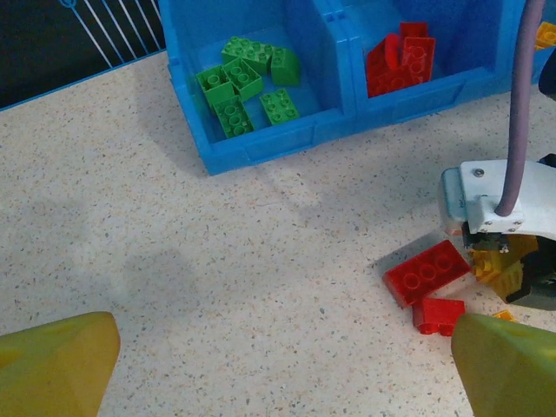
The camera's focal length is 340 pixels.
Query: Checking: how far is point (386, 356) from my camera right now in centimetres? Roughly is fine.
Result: ~28 cm
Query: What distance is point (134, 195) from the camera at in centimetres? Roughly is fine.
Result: ~37 cm
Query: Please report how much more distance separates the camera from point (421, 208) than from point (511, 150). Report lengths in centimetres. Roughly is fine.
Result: ~18 cm
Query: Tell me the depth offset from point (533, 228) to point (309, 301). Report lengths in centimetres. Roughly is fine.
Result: ~12 cm
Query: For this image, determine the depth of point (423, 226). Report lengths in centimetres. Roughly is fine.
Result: ~32 cm
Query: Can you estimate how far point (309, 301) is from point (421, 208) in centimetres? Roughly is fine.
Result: ~14 cm
